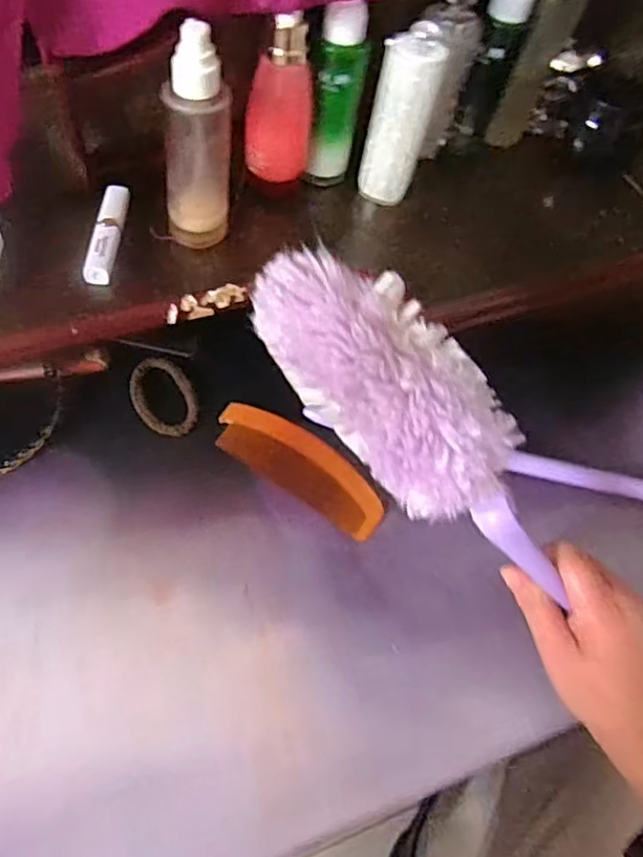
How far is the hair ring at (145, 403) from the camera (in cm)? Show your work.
Opposite edges: (163, 357), (163, 437)
True size ~ 6.5 cm
Apparent size = 437 - 357 = 80 px
Focal length ~ 650 px
Depth = focal length * true size / apparent size = 650 * 6.5 / 80 = 52.8 cm
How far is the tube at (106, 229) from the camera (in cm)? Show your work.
Opposite edges: (118, 185), (94, 286)
True size ~ 7.5 cm
Apparent size = sqrt((118 - 94)**2 + (286 - 185)**2) = 104 px
Depth = focal length * true size / apparent size = 650 * 7.5 / 104 = 46.9 cm
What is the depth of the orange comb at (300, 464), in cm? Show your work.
Opposite edges: (221, 413), (384, 519)
True size ~ 14.8 cm
Apparent size = sqrt((384 - 221)**2 + (519 - 413)**2) = 194 px
Depth = focal length * true size / apparent size = 650 * 14.8 / 194 = 49.6 cm
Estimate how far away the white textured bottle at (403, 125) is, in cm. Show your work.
Opposite edges: (425, 22), (385, 206)
True size ~ 14.0 cm
Apparent size = sqrt((425 - 385)**2 + (206 - 22)**2) = 188 px
Depth = focal length * true size / apparent size = 650 * 14.0 / 188 = 48.4 cm
